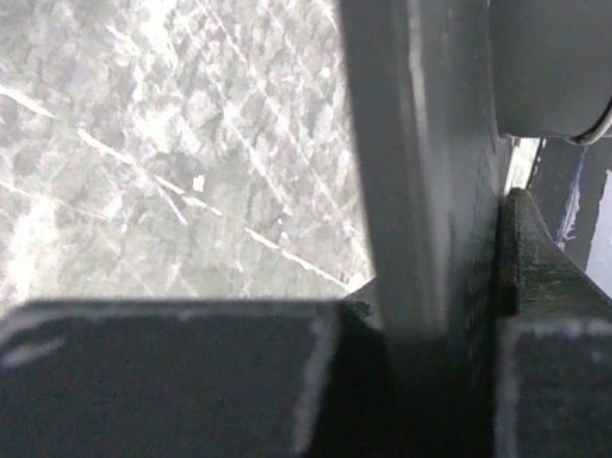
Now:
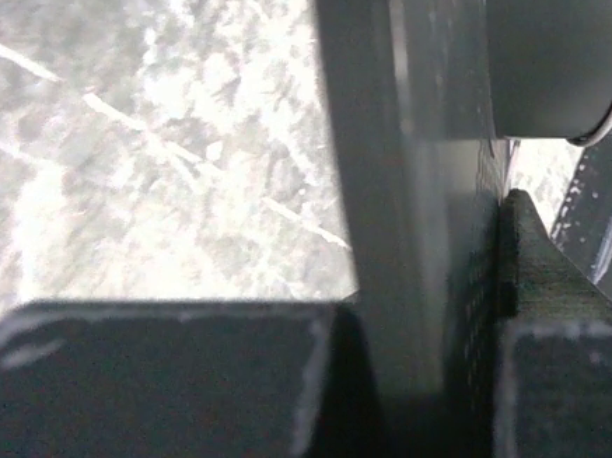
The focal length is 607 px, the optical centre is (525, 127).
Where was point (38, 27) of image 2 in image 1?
[33, 65]
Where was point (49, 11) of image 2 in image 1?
[44, 51]
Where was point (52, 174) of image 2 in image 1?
[46, 207]
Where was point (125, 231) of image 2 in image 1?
[115, 263]
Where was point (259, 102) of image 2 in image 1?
[239, 137]
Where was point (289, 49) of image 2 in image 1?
[265, 87]
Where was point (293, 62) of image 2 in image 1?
[269, 99]
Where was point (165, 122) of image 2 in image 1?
[153, 156]
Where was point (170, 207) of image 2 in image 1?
[157, 239]
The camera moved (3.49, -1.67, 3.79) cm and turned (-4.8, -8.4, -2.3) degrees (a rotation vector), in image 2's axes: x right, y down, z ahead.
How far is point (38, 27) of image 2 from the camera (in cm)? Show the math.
Match in image 1: (33, 65)
Lens distortion: too large to triangulate
Depth by eye: about 27.4 cm
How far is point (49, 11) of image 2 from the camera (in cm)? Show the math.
Match in image 1: (44, 51)
Lens distortion: too large to triangulate
Depth by eye: about 27.7 cm
